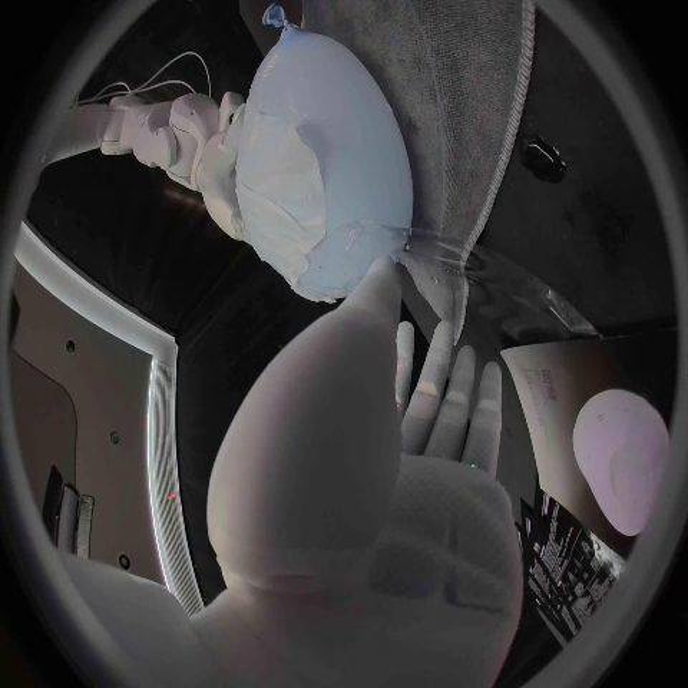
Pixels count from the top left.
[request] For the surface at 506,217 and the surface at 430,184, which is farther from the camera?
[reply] surface at 430,184
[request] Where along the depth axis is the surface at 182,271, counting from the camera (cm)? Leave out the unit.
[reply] 99.7
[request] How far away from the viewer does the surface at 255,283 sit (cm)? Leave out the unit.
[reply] 101.7
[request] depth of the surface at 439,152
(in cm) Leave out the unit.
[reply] 10.2
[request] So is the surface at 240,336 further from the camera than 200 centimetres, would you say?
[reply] No.
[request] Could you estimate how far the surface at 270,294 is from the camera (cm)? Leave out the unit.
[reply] 95.0
